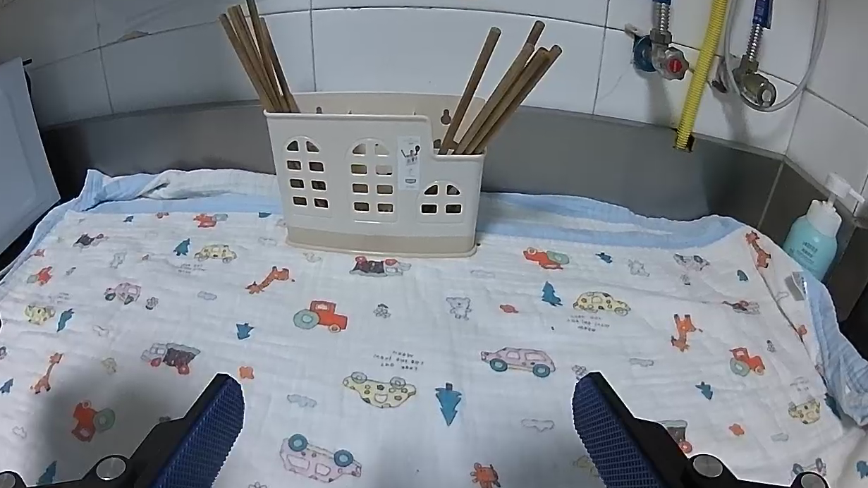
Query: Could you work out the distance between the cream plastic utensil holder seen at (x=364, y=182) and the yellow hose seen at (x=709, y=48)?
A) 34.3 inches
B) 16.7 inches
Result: B) 16.7 inches
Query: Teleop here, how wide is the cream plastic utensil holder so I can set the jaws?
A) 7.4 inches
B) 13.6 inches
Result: A) 7.4 inches
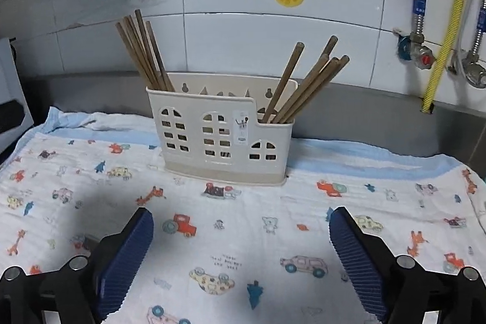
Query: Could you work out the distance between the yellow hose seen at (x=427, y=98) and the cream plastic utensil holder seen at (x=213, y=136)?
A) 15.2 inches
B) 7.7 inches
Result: A) 15.2 inches
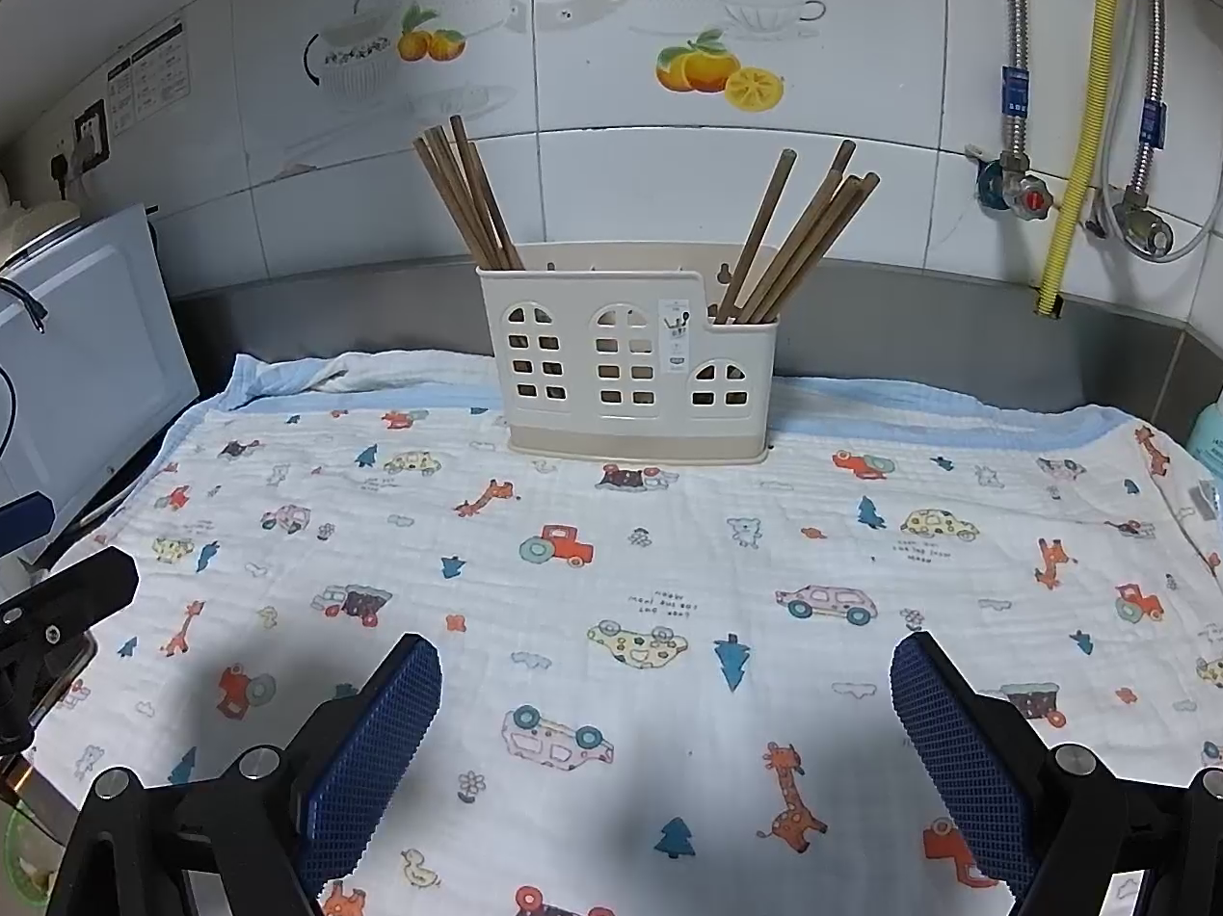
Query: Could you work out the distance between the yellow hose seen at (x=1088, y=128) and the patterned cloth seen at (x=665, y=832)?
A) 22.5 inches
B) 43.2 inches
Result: A) 22.5 inches
